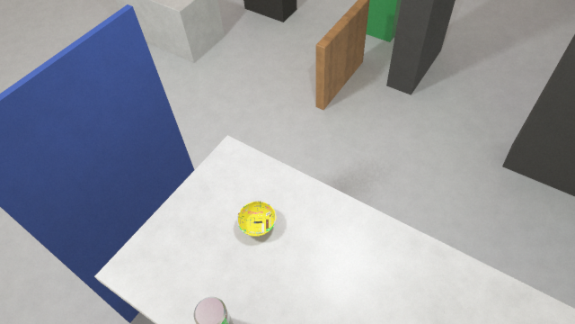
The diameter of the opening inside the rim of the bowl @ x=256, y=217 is 9.5 centimeters.
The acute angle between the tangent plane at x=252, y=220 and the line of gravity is 89 degrees.
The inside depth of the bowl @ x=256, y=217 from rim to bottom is 2.5 centimeters.
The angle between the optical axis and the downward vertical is 37 degrees.
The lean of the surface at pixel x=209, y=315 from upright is 90 degrees.
